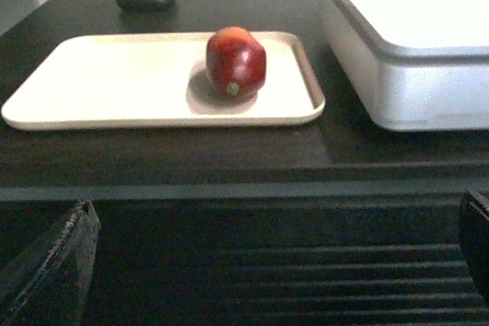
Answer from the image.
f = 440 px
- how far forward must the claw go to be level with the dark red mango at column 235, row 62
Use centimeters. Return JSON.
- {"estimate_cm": 30.1}
